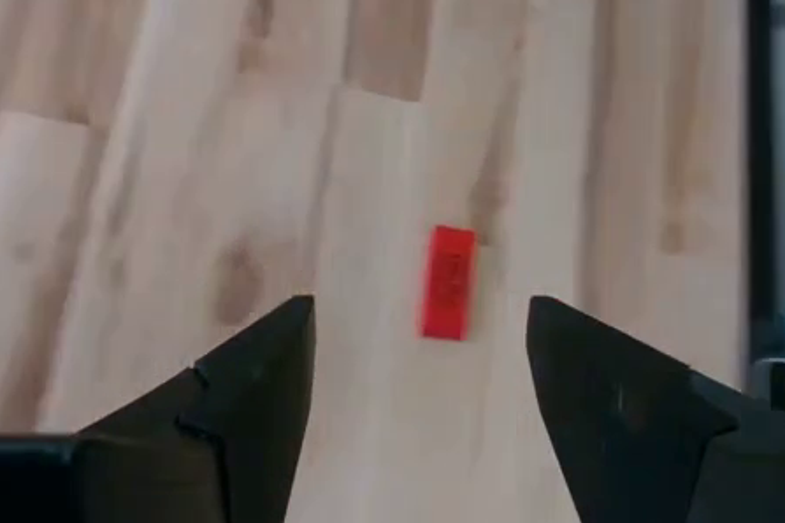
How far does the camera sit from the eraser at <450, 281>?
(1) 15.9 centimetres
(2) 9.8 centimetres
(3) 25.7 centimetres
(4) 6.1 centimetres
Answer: (3)
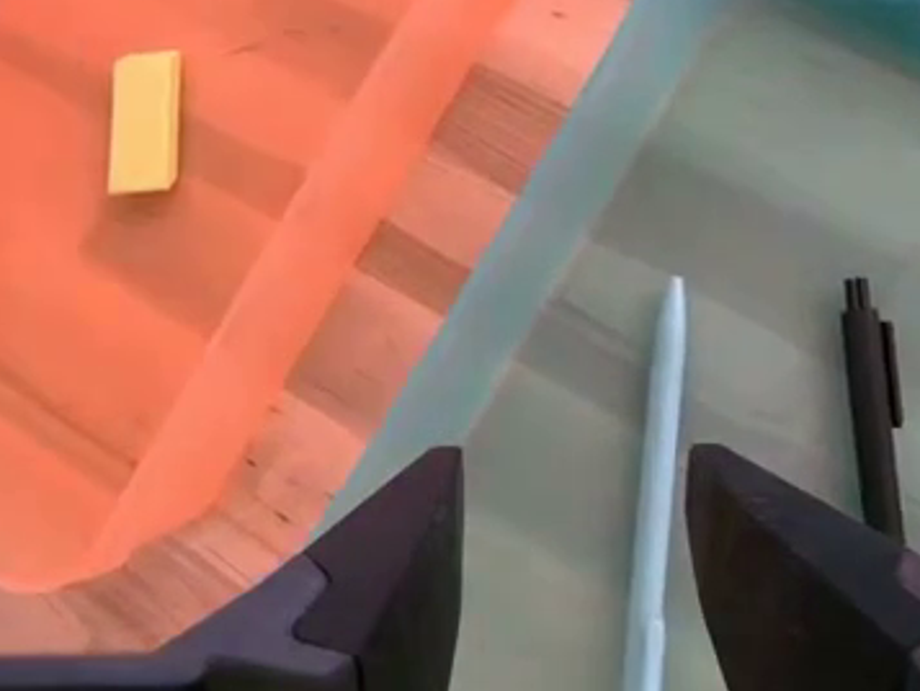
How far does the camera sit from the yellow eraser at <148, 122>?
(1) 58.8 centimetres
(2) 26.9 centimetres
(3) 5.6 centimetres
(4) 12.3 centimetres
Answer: (2)
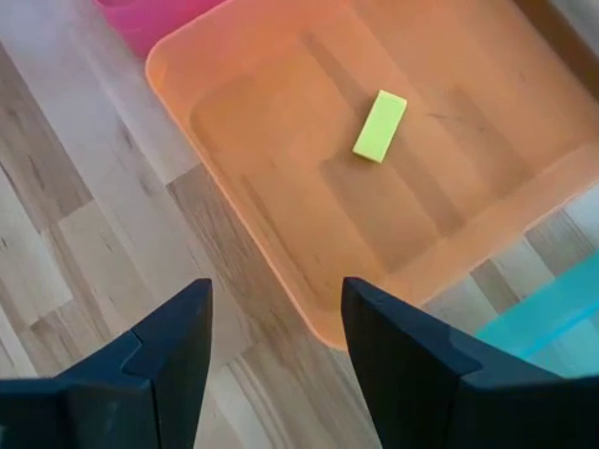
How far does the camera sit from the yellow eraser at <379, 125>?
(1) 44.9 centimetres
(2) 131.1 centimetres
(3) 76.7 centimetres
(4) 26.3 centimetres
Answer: (4)
